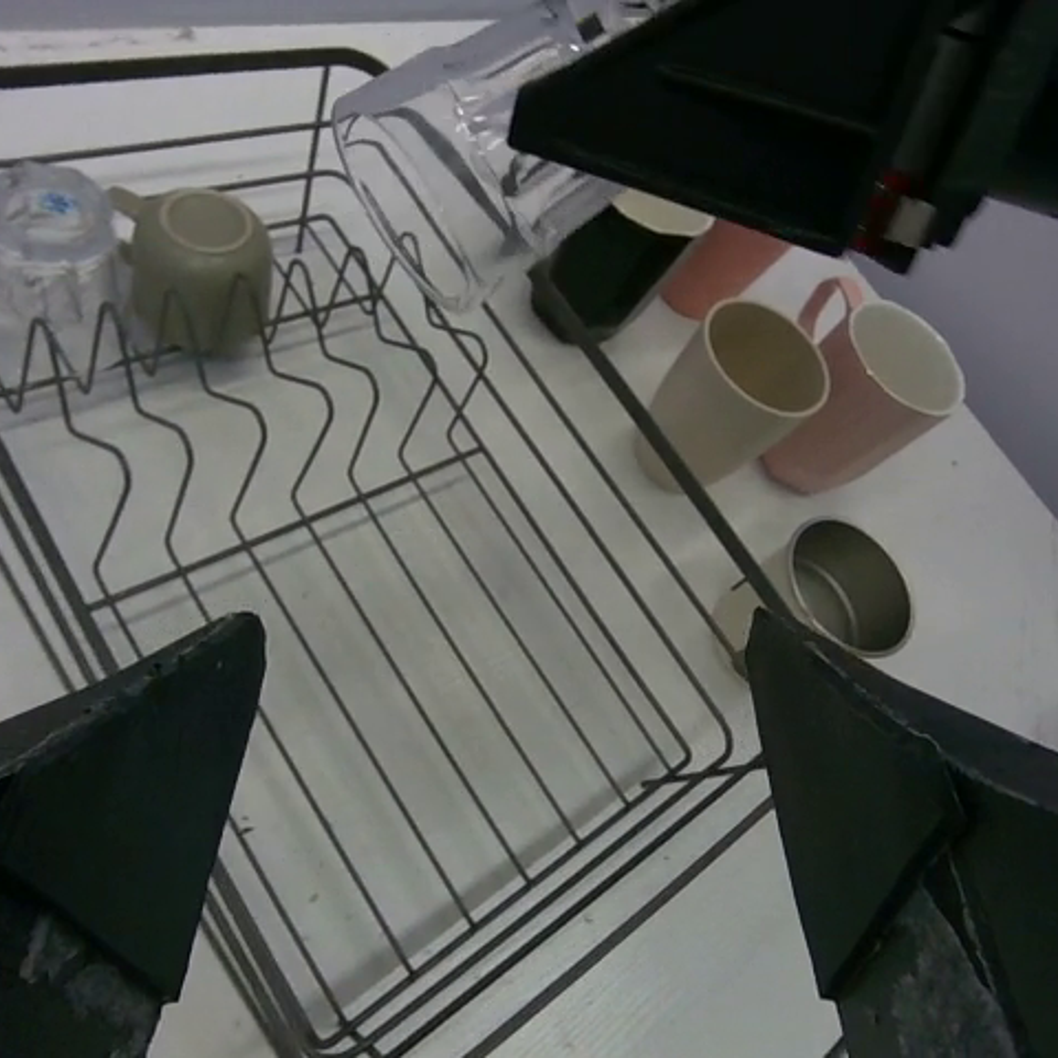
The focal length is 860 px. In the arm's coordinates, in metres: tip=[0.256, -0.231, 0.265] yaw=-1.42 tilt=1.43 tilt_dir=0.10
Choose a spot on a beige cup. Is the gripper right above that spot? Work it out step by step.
Beige cup: pixel (735, 402)
Where the gripper would land: (297, 914)
Gap right in the picture ≈ 0.171 m
Gap up in the picture ≈ 0.238 m
Picture right, in the arm's axes = (cos(yaw), sin(yaw)) = (cos(-1.42), sin(-1.42)) = (0.150, -0.989)
Picture up, in the arm's axes = (-sin(yaw), cos(yaw)) = (0.989, 0.150)
Move = gap right × picture right + gap up × picture up = 0.171 × (0.150, -0.989) + 0.238 × (0.989, 0.150) = (0.261, -0.133) m
New position = tip + move = (0.256, -0.231) + (0.261, -0.133) = (0.517, -0.364) m
Distance to move = √(0.261² + (-0.133)²) = 0.293 m
Lined up (within 0.02 m)? 0.293 ≥ 0.02, so no
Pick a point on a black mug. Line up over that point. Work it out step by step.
Black mug: pixel (611, 265)
Where the gripper would land: (297, 914)
Gap right in the picture ≈ 0.112 m
Gap up in the picture ≈ 0.335 m
Picture right, in the arm's axes = (cos(yaw), sin(yaw)) = (cos(-1.42), sin(-1.42)) = (0.150, -0.989)
Picture up, in the arm's axes = (-sin(yaw), cos(yaw)) = (0.989, 0.150)
Move = gap right × picture right + gap up × picture up = 0.112 × (0.150, -0.989) + 0.335 × (0.989, 0.150) = (0.348, -0.061) m
New position = tip + move = (0.256, -0.231) + (0.348, -0.061) = (0.604, -0.292) m
Distance to move = √(0.348² + (-0.061)²) = 0.353 m
Lined up to begin with (within 0.02 m)? 0.353 ≥ 0.02, so no
